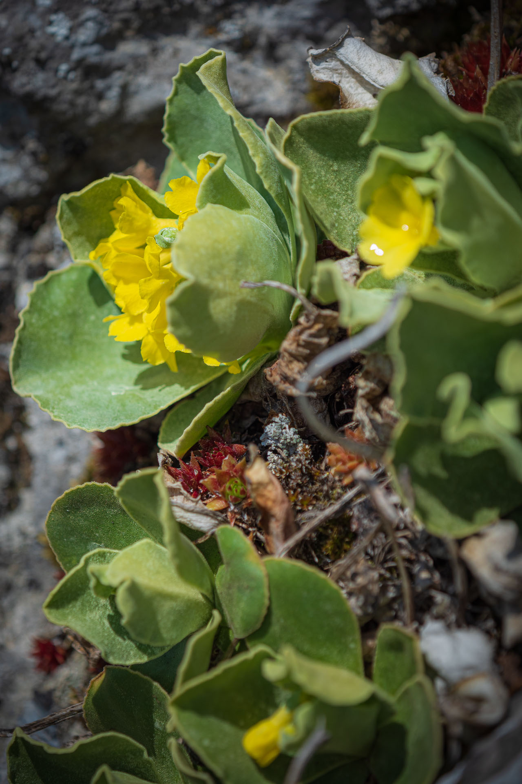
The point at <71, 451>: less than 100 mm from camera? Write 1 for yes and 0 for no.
0
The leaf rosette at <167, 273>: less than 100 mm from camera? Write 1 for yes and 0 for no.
0
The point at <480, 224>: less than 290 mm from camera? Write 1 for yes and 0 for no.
1
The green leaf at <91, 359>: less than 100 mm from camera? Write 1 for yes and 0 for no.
0
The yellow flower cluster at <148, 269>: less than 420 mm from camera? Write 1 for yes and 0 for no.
1
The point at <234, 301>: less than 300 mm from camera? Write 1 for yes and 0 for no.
1
